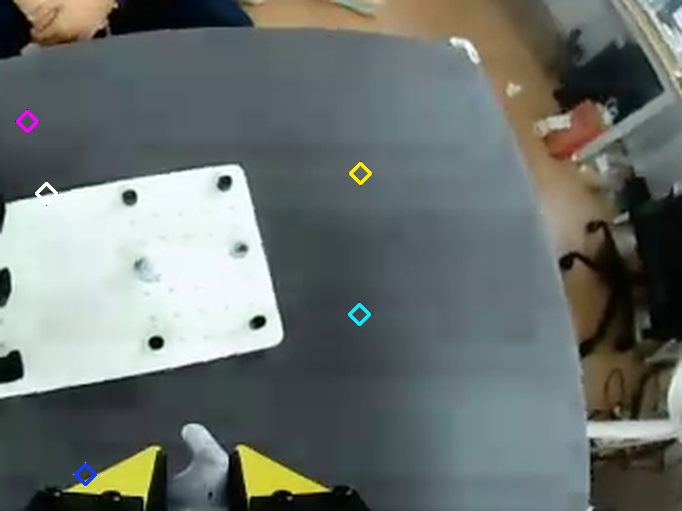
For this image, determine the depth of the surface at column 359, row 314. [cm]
Close to 38.4 centimeters.
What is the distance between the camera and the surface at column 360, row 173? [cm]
It's 42.8 centimeters away.
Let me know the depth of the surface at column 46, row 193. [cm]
I'd say 30.6 centimeters.
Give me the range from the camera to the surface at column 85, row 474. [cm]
Close to 26.0 centimeters.
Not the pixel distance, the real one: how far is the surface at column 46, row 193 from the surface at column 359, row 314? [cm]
roughly 28.9 centimeters
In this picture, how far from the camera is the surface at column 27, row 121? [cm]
31.6 centimeters.
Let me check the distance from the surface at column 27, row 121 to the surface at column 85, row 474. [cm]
Roughly 31.9 centimeters.
